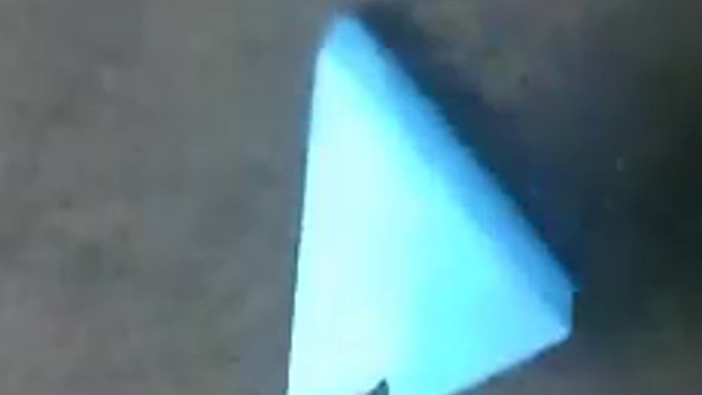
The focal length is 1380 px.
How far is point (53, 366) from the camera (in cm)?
14.7
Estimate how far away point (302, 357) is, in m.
0.14
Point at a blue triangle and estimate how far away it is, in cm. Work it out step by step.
Position in the image: (433, 290)
Endpoints: (304, 218), (537, 238)
Apparent span = √((537 − 304)² + (238 − 218)²) = 234 px
Real span ≈ 2.2 cm
Distance from the camera = focal length × real span ÷ apparent span = 1380 × 2.2 ÷ 234 = 13.0 cm
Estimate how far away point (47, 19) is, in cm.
12.1
